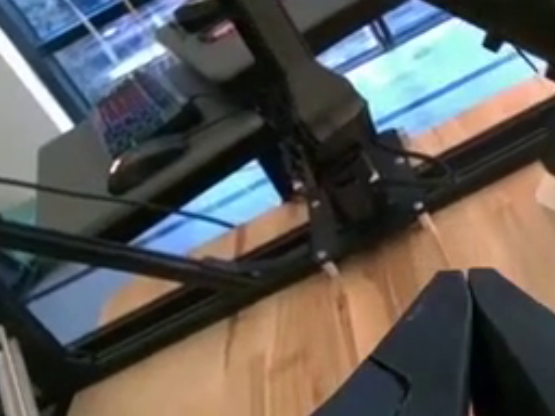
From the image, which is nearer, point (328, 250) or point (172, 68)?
point (328, 250)

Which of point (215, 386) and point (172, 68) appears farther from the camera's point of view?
point (172, 68)

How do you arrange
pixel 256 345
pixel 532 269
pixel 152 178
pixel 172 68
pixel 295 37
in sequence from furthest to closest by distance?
1. pixel 172 68
2. pixel 152 178
3. pixel 256 345
4. pixel 295 37
5. pixel 532 269

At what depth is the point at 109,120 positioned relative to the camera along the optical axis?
1298 millimetres

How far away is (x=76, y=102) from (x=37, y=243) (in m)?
3.23

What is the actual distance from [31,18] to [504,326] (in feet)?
12.61

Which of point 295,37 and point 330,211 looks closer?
point 295,37

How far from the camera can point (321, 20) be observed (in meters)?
1.04

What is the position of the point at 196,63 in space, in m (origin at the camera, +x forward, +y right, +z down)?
(1.138, -0.122, -0.227)

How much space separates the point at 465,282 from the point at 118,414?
0.66 meters

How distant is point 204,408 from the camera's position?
645mm

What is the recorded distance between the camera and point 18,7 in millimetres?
3592

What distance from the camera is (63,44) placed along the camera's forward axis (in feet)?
12.03

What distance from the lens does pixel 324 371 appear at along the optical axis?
0.59m

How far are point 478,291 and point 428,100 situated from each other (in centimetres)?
298.3

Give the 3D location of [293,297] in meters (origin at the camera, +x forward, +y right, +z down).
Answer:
(0.713, 0.020, 0.089)

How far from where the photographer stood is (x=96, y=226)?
97.5 centimetres

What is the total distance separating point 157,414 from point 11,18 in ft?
10.95

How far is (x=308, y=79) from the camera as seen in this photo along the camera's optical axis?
64.0 cm

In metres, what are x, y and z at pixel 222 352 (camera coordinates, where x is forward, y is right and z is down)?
(0.703, -0.049, 0.137)

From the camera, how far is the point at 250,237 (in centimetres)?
85.5

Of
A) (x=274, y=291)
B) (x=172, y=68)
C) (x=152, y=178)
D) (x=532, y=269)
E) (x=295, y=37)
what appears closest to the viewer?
(x=532, y=269)

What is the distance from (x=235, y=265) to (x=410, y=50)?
119.71 inches
